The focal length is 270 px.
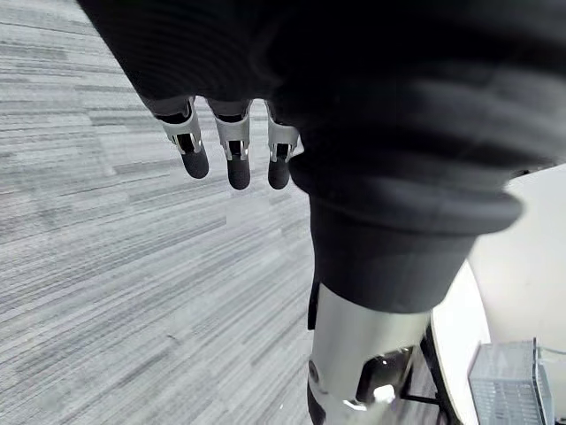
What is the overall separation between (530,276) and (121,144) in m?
1.655

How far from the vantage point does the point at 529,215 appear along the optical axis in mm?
1162

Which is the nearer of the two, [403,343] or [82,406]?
[403,343]

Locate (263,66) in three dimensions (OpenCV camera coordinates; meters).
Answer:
(-0.006, -0.034, 0.059)

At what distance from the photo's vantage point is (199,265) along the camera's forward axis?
653mm

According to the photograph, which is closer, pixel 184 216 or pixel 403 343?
pixel 403 343

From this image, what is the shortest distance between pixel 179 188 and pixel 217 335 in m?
0.367

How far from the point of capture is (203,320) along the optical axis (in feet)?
2.064

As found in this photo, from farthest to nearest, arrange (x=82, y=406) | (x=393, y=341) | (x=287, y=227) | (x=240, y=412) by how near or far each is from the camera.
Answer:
(x=287, y=227) > (x=240, y=412) > (x=82, y=406) > (x=393, y=341)

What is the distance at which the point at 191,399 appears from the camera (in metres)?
0.569

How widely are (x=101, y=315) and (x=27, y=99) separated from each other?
425 millimetres

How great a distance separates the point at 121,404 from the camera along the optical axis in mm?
486

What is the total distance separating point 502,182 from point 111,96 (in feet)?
2.437

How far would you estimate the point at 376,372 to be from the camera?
0.222ft

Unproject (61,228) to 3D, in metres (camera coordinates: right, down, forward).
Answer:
(-0.419, 0.013, 0.492)

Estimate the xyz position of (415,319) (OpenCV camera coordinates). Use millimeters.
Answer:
(28, 22, 60)

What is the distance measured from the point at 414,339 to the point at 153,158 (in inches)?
26.93

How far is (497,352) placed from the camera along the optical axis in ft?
3.153

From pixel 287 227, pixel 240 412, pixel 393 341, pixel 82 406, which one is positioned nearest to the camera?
pixel 393 341

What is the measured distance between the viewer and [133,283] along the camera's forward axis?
1.797ft

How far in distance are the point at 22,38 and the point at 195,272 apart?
0.574m

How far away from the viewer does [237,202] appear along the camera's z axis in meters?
0.776

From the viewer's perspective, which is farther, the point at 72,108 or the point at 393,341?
the point at 72,108
